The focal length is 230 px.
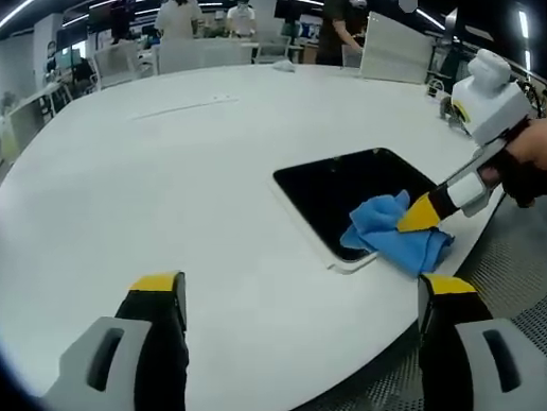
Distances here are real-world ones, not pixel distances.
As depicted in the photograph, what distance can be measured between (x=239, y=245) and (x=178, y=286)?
13.8cm

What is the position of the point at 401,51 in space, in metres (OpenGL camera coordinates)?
(0.752, 0.926, -0.957)

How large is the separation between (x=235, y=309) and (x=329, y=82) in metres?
0.929

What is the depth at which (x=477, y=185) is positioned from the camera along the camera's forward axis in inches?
4.83

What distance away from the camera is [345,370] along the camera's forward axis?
0.135 m

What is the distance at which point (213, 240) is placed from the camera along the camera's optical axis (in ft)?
0.772

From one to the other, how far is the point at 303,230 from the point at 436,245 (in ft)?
0.483

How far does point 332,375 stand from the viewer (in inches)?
5.23

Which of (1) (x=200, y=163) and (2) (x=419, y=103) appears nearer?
(1) (x=200, y=163)

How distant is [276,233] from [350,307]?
0.113 m

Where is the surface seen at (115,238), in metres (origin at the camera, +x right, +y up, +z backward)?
(-0.196, -0.044, -0.224)

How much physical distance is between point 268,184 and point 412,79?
1514mm

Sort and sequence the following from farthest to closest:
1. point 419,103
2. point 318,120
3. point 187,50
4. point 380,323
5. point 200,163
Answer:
1. point 187,50
2. point 419,103
3. point 318,120
4. point 200,163
5. point 380,323

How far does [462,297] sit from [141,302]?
141 mm

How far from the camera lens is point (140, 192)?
290 mm

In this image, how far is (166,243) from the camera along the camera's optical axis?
0.745ft

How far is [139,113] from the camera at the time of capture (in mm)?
530

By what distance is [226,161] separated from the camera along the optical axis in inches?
14.22

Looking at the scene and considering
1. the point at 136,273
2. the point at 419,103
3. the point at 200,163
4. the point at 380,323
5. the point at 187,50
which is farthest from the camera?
the point at 187,50

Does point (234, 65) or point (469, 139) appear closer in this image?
point (469, 139)

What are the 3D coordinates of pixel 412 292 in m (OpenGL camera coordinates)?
(0.137, -0.092, -0.183)

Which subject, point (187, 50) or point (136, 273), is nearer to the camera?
point (136, 273)

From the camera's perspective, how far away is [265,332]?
6.41 inches
